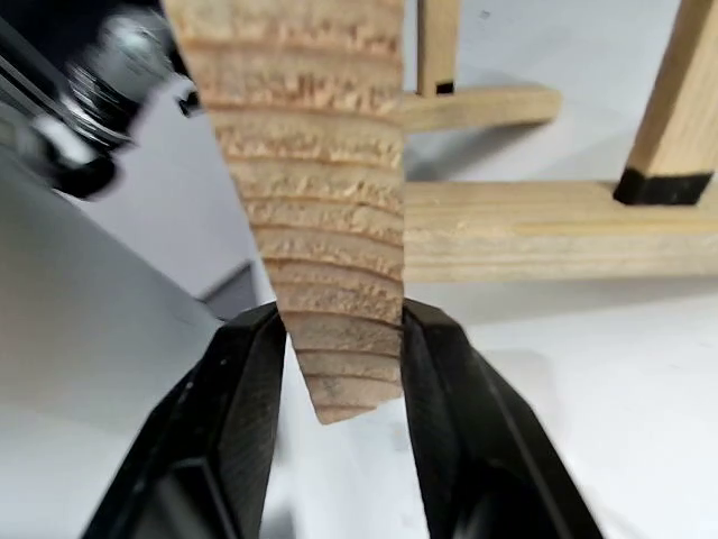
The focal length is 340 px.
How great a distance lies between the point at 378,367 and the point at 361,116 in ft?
0.213

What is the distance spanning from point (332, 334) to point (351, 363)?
13 millimetres

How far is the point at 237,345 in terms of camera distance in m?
0.072

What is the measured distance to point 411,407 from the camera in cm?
8.3

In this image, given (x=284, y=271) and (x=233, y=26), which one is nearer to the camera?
(x=233, y=26)

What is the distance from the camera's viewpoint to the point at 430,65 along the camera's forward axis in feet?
0.756

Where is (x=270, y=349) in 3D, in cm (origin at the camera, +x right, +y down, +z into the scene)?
(-2.0, 1.5, 8.2)

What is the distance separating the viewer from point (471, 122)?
10.17 inches

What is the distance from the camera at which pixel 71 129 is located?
11.41 inches

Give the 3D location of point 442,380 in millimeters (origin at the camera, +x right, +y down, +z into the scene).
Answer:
(17, 17, 63)

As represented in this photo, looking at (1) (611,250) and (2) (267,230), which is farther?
(1) (611,250)

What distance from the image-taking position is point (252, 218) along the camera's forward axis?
2.85 inches

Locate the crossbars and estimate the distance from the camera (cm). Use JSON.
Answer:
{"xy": [527, 230], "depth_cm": 12.1}

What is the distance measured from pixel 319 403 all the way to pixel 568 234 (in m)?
0.104

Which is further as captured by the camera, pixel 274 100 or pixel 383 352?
pixel 383 352

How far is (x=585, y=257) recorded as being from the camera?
125mm

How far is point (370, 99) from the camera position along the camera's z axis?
0.062 meters

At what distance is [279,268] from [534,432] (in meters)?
0.059
